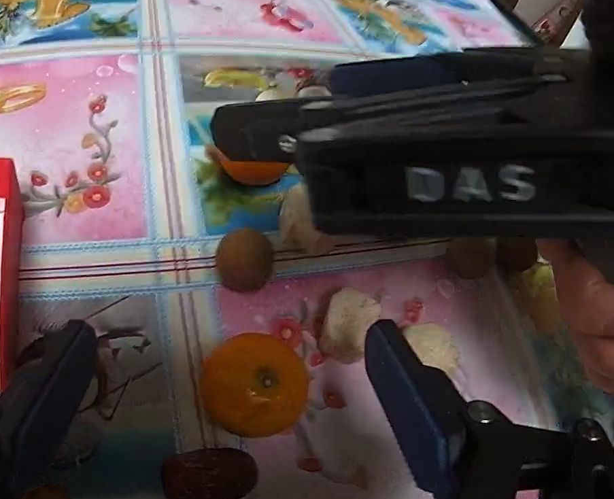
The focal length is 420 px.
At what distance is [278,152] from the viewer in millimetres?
116

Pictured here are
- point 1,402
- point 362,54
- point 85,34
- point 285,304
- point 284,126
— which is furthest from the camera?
point 362,54

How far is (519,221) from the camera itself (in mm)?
67

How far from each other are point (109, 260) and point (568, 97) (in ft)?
0.498

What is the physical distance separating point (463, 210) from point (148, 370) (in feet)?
0.350

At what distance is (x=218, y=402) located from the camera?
0.111 metres

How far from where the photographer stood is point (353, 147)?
0.239 ft

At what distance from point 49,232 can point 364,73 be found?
0.145m

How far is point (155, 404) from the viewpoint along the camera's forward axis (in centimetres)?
12.1

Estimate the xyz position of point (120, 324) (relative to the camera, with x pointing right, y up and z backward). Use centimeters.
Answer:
(-6.3, -2.7, -13.1)

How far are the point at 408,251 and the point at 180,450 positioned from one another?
0.415 feet

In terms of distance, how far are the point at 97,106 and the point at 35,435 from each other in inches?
6.52

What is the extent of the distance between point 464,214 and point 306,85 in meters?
0.186

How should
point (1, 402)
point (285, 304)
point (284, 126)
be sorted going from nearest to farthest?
1. point (1, 402)
2. point (284, 126)
3. point (285, 304)

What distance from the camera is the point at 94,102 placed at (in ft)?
0.588

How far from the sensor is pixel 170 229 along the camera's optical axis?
0.516ft

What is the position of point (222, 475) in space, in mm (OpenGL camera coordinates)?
(-21, -64, -104)

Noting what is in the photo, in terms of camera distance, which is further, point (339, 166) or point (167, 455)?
point (167, 455)

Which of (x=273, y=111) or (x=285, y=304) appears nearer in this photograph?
(x=273, y=111)

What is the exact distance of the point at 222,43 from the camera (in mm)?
234

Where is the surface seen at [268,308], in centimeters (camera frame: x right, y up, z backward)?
(-1.4, -2.2, -15.2)

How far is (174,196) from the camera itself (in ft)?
0.545

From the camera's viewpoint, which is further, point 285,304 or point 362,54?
point 362,54
